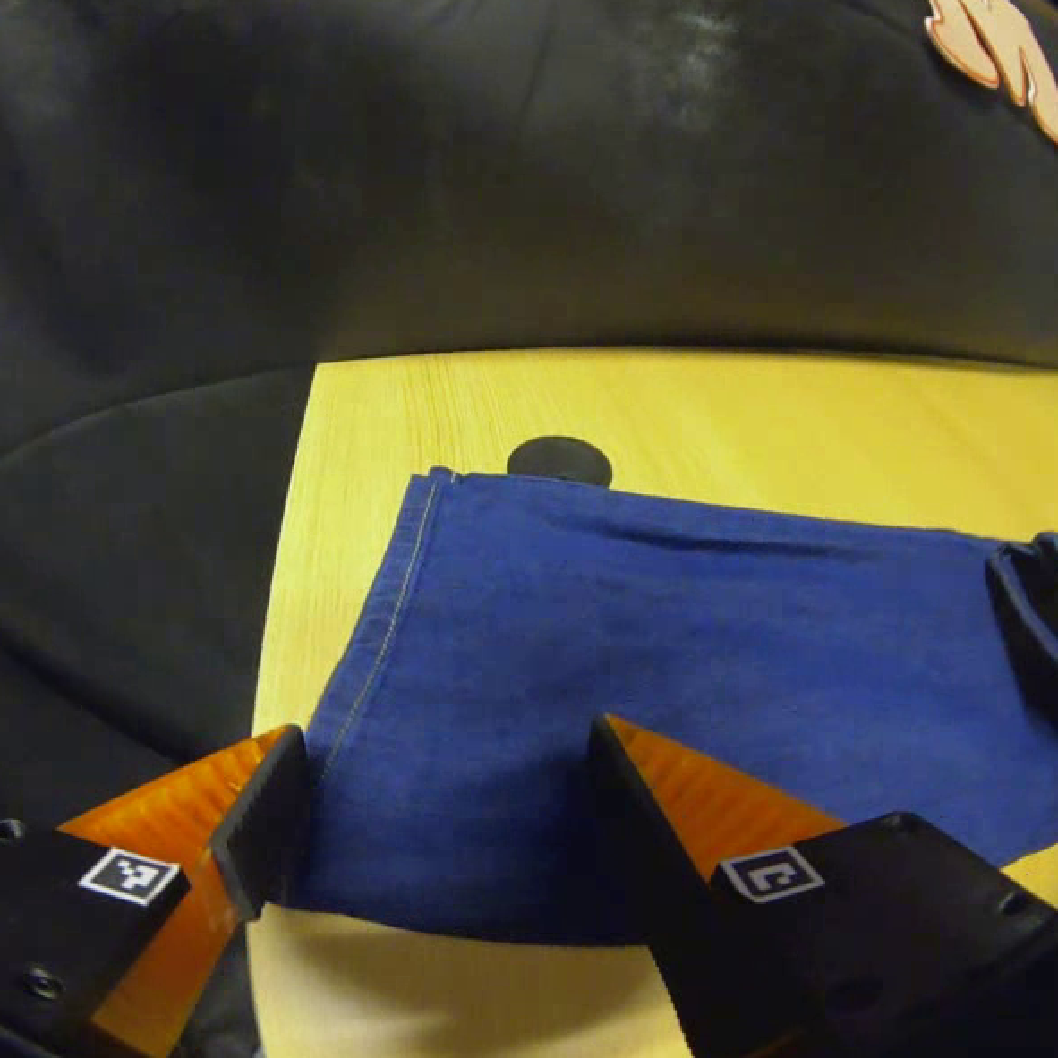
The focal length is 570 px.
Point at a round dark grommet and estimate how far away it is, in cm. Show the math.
Position in the image: (561, 459)
Opposite edges: (512, 452), (612, 465)
Size in the image = √((612 − 512)² + (465 − 452)²) = 101 px
Physical size ≈ 5.4 cm
Depth = focal length × physical size ÷ size in the image = 570 × 5.4 ÷ 101 = 30.5 cm
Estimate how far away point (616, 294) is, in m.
0.344
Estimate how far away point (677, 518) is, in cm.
24.5
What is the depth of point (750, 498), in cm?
27.1
